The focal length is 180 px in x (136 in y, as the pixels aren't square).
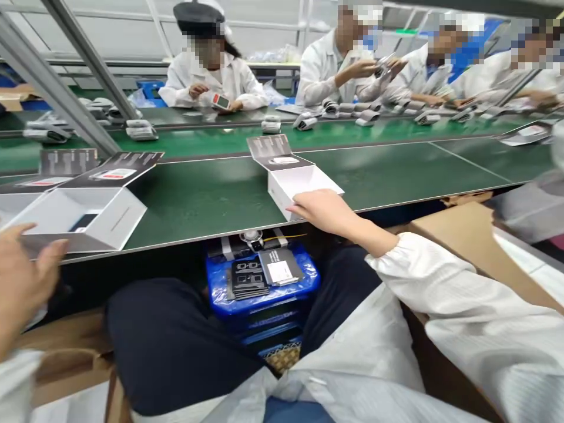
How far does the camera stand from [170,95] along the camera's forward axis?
87.6 centimetres

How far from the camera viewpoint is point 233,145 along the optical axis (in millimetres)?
1025

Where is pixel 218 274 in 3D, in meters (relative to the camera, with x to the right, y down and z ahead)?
(-0.171, 0.224, 0.499)

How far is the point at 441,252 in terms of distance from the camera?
9.78 inches

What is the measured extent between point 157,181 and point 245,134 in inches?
37.46

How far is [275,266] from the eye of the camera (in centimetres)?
46.2

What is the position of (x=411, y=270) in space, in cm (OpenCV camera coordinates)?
(16.7, 10.0, 24.1)

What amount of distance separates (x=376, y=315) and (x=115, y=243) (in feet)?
1.666

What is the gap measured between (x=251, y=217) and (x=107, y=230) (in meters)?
0.245

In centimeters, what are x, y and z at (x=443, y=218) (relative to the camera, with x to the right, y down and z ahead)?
(34.0, 2.0, 39.0)

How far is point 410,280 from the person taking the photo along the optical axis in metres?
0.246

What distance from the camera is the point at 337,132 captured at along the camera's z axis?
125.1cm

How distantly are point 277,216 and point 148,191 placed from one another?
0.335 meters

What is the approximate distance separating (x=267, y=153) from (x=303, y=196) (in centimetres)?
25.7

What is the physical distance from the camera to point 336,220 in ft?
0.981

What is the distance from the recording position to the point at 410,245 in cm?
26.2

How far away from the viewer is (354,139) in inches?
46.55
